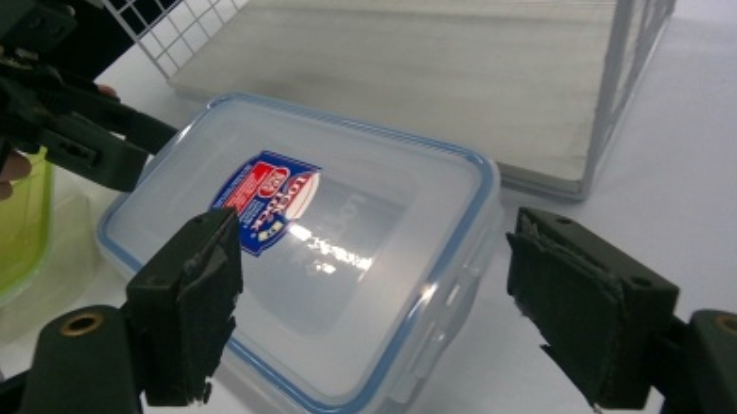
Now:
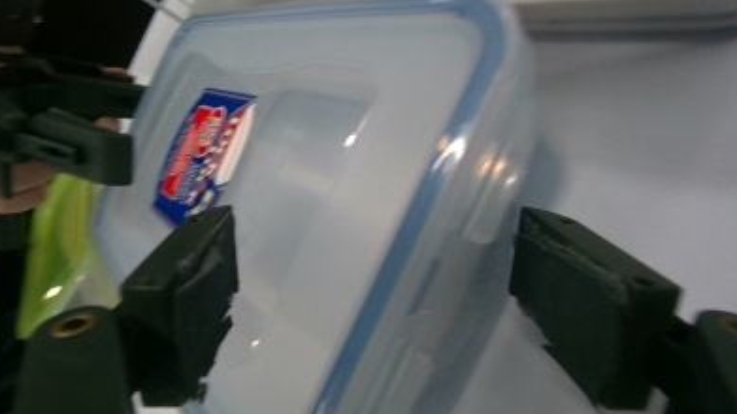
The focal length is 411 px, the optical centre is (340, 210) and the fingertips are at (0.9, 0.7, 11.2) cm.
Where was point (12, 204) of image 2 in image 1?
out of view
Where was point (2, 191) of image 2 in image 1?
out of view
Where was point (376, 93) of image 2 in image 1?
[419, 189]
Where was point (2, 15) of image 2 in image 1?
[46, 29]
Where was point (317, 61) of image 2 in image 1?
[366, 158]
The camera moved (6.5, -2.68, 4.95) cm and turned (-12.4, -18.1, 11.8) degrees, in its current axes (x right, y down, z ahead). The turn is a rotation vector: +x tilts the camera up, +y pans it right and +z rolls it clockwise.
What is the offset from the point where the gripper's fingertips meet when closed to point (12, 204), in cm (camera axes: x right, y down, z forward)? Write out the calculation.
Same point in image 1: out of view, so can't triangulate
Depth by eye ≈ 23.4 cm
Right of the camera ≈ -18.9 cm
Down from the camera ≈ -0.4 cm
Offset = (right, down, depth) - fingertips = (-18.9, -0.4, 23.4) - (0.9, 0.7, 11.2) = (-19.8, -1.1, 12.2) cm
Is that point where the fingertips would close? no
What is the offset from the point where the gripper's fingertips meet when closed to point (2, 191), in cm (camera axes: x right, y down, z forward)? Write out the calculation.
Same point in image 1: out of view, so can't triangulate
Depth by eye ≈ 21.1 cm
Right of the camera = (x - centre x) · depth / focal length = (2 - 340) · 21.1 / 411 = -17.4 cm
Down from the camera = (y - centre y) · depth / focal length = (191 - 210) · 21.1 / 411 = -1.0 cm
Offset = (right, down, depth) - fingertips = (-17.4, -1.0, 21.1) - (0.9, 0.7, 11.2) = (-18.3, -1.7, 9.9) cm
Is that point where the fingertips would close? no
